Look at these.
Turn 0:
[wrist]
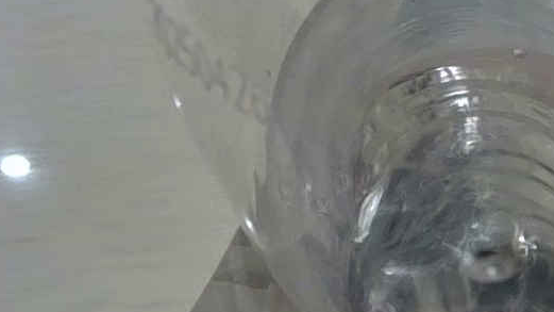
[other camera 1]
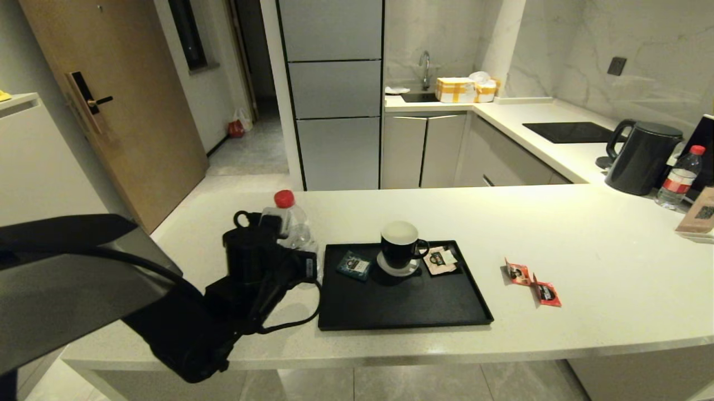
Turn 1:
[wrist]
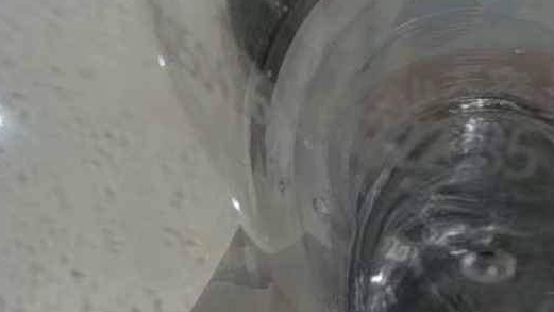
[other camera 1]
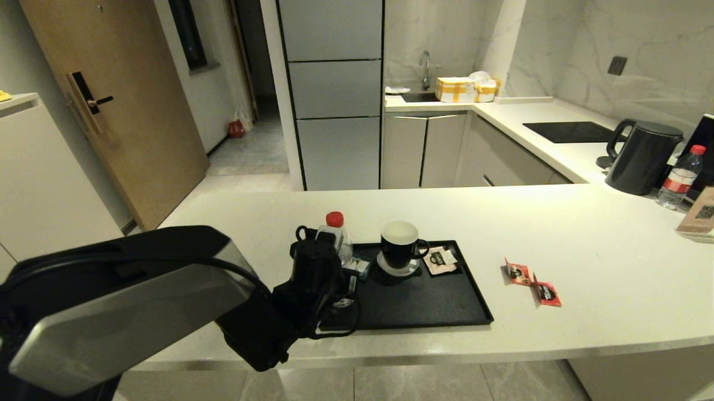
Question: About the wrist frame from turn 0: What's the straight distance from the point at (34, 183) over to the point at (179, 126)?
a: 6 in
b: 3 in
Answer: b

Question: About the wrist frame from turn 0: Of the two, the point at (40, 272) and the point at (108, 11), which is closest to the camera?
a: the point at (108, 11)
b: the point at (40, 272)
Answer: b

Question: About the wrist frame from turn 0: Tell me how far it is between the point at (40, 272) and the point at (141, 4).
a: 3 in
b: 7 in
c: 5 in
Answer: b

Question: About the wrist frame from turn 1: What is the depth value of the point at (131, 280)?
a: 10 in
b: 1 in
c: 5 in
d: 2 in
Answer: a

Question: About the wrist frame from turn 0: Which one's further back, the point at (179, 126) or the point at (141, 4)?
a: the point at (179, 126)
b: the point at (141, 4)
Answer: b

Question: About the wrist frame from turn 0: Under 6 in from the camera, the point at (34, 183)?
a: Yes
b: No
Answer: b

